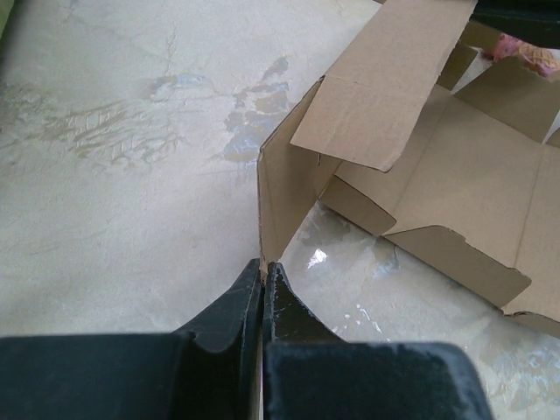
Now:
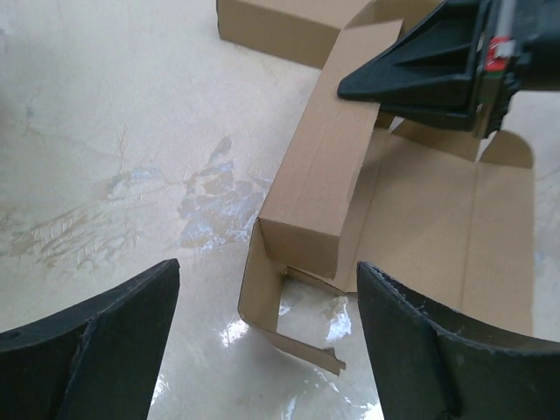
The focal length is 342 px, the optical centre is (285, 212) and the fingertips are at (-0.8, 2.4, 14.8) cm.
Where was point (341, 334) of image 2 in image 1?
[388, 274]
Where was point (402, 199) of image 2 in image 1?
[460, 153]
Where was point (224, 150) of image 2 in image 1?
[279, 70]
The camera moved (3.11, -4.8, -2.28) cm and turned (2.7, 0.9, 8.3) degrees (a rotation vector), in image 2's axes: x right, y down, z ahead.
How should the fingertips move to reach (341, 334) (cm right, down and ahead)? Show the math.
Same point in image 1: (388, 274)
Lens distortion: small
Corrected for the turn = (388, 274) rotated by (-2.7, -0.9, -8.3) degrees = (392, 275)
Disparity in y = 275 - 334 = -59 px
Pixels from centre = 275 - 212 = 63 px
Depth = (focal length × move down - pixels from centre × move ahead) / disparity = (342 × (-4.8) - 63 × (-2.28)) / (-59) = (-1641.6 - (-143.64)) / (-59) = -1497.96 / (-59) = 25.4 cm
Right of the camera = (x - centre x) × depth / focal length = (341 - 285) × 25.4 / 342 = 4.2 cm
Down from the camera = (y - centre y) × depth / focal length = (334 - 212) × 25.4 / 342 = 9.1 cm
From the fingertips = (right, down, depth) - fingertips = (4.2, 9.1, 25.4) - (-0.8, 2.4, 14.8) = (5.0, 6.7, 10.6) cm
Would closing now pinch that exact spot? no
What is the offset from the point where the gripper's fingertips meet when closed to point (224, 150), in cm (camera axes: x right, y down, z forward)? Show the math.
Same point in image 1: (279, 70)
Lens distortion: small
Corrected for the turn = (279, 70) rotated by (-2.7, -0.9, -8.3) degrees = (255, 91)
Disparity in y = 91 - 150 = -59 px
Pixels from centre = 91 - 212 = -121 px
Depth = (focal length × move down - pixels from centre × move ahead) / disparity = (342 × (-4.8) - (-121) × (-2.28)) / (-59) = (-1641.6 - 275.88) / (-59) = -1917.48 / (-59) = 32.5 cm
Right of the camera = (x - centre x) × depth / focal length = (224 - 285) × 32.5 / 342 = -5.8 cm
Down from the camera = (y - centre y) × depth / focal length = (150 - 212) × 32.5 / 342 = -5.9 cm
From the fingertips = (right, down, depth) - fingertips = (-5.8, -5.9, 32.5) - (-0.8, 2.4, 14.8) = (-5.0, -8.3, 17.7) cm
Would closing now pinch that exact spot? no
